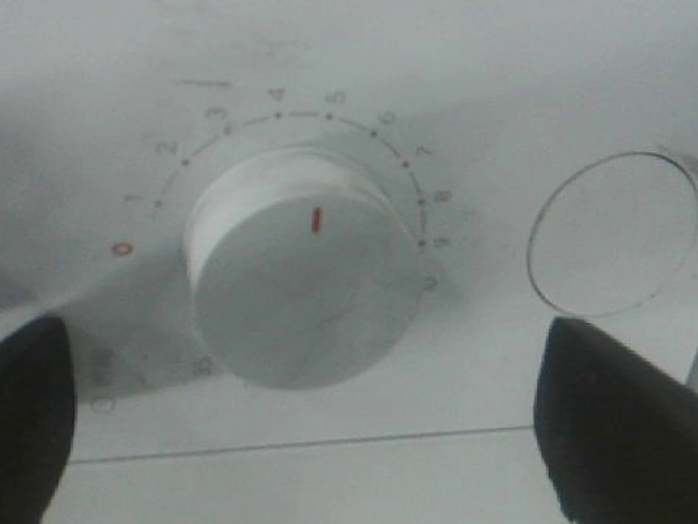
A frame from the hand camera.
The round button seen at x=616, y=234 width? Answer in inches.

1.4 inches.

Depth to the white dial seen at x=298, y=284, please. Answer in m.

0.108 meters.

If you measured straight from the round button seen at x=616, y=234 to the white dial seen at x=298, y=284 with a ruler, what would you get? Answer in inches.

2.6 inches.

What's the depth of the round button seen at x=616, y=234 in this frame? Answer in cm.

13.7 centimeters.

